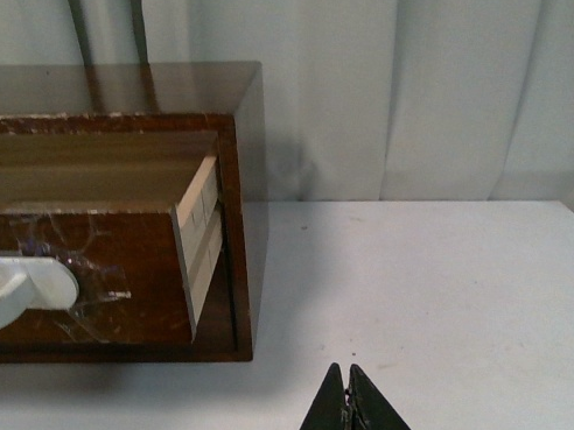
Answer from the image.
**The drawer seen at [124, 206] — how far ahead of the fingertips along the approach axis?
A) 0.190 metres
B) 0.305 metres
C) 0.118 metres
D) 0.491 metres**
C) 0.118 metres

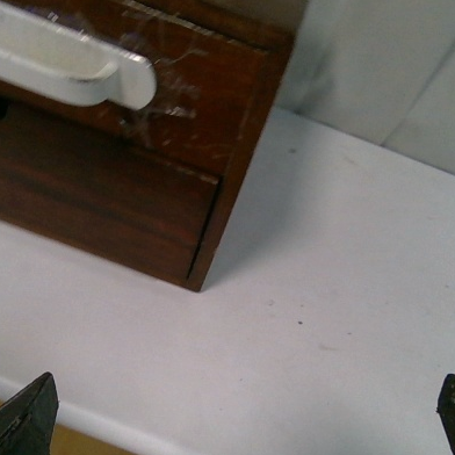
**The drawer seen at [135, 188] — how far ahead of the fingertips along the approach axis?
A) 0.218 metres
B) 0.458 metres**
A) 0.218 metres

